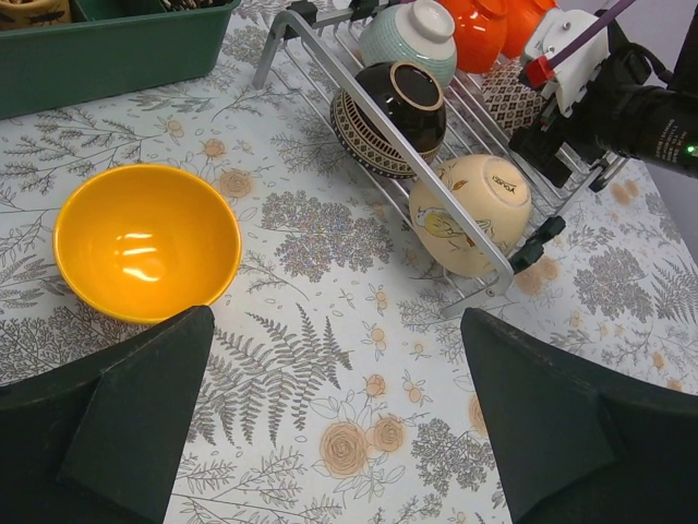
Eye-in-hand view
closer to camera: the surface at (645, 362) or the surface at (452, 323)?
The surface at (452, 323).
The surface at (454, 430) or the surface at (250, 448), which one's closer?
The surface at (250, 448).
How far into the scene is the surface at (553, 20), counting from the camera? No need to be exact.
331 mm.
camera to the surface at (110, 389) distance pls
No need to be exact.
85 mm.
How far into the scene is the surface at (139, 409), counting from the camera? No need to be exact.
97 mm.
